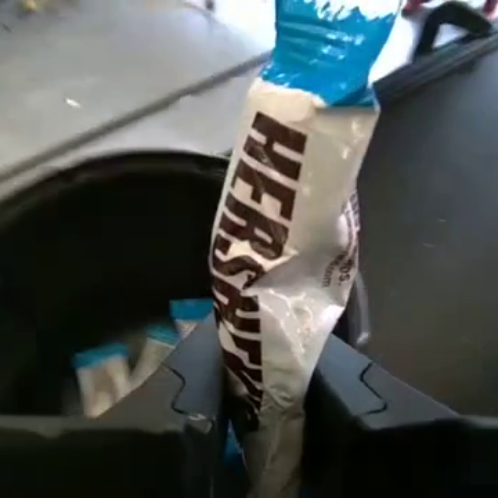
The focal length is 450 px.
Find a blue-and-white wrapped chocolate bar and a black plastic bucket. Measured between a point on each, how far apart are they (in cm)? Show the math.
Blue-and-white wrapped chocolate bar: pixel (291, 249), depth: about 6.7 cm
Black plastic bucket: pixel (47, 299), depth: about 23.4 cm
Offset in the image plane: about 9.5 cm
Depth offset = 23.4 - 6.7 = 16.7 cm
Total distance = sqrt(offset in the image plane^2 + depth offset^2) = sqrt(9.5^2 + 16.7^2) = 19.2 cm
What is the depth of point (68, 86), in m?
2.061
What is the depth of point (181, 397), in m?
0.063
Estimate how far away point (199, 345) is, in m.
0.082
